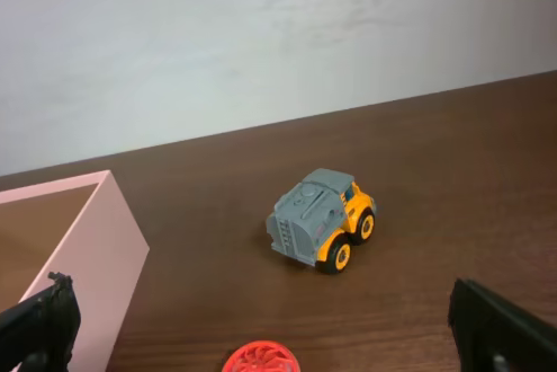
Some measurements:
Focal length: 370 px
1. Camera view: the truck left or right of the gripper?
Right.
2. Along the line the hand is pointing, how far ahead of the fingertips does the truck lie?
6.7 inches.
